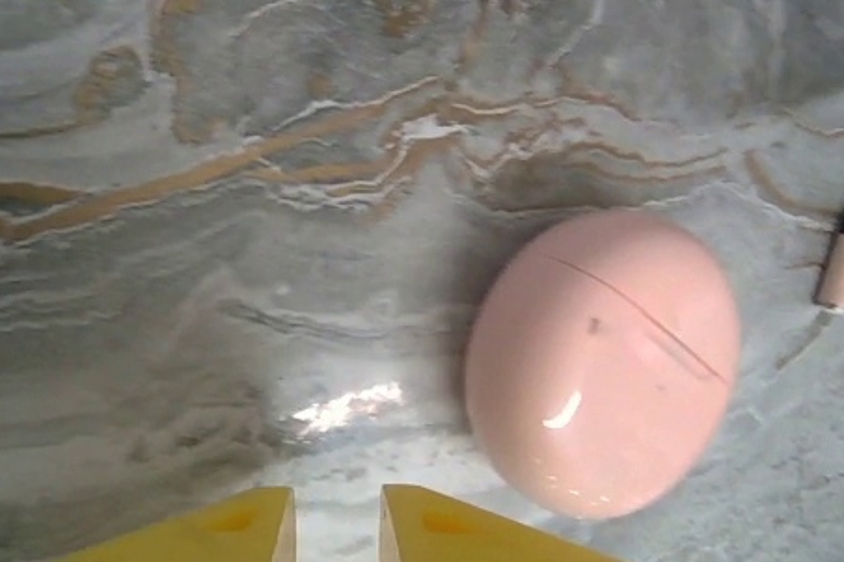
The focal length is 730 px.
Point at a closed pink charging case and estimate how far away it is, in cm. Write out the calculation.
Location: (604, 361)
Opposite edges: (518, 487), (688, 234)
Size in the image = √((688 − 518)² + (487 − 234)²) = 305 px
True size ≈ 4.7 cm
Depth = focal length × true size / size in the image = 730 × 4.7 / 305 = 11.2 cm
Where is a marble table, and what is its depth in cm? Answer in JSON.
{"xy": [56, 80], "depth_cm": 8.4}
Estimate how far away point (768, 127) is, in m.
0.15
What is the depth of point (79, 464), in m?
0.09
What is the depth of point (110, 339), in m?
0.09
